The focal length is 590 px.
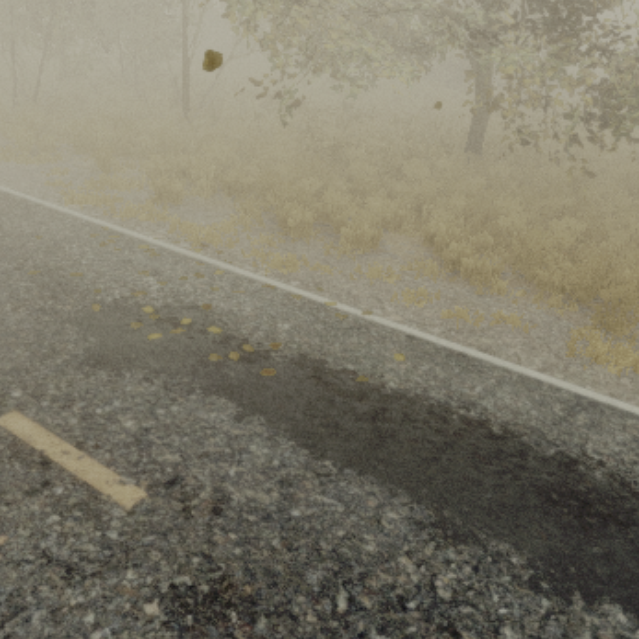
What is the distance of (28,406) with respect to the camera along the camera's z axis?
15.3 ft

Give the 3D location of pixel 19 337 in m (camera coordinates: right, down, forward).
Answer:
(-2.84, 0.20, 5.60)

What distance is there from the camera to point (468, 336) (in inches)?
268

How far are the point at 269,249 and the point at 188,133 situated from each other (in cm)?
705

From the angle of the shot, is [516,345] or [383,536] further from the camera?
[516,345]

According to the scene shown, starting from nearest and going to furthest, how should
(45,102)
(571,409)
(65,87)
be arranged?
(571,409), (45,102), (65,87)

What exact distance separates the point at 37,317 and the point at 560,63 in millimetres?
8953

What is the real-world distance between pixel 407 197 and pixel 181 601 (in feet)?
29.7

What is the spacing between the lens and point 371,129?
1578cm

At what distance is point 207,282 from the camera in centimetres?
718

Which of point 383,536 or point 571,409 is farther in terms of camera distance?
point 571,409

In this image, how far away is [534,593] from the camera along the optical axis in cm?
335

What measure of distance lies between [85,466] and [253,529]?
52.1 inches

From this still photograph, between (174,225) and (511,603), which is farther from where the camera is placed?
(174,225)

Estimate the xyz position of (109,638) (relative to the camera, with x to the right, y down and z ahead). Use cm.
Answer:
(-110, 167, 294)

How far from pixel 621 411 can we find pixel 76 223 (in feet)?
24.7

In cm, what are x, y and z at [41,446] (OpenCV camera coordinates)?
(-202, 94, 423)

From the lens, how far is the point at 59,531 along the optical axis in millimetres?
3553

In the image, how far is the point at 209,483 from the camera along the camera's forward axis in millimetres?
4004

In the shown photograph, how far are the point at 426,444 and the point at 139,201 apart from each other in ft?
25.4

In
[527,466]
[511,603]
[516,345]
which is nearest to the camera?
[511,603]

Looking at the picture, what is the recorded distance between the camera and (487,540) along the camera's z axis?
370 centimetres

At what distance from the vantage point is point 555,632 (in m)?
3.13
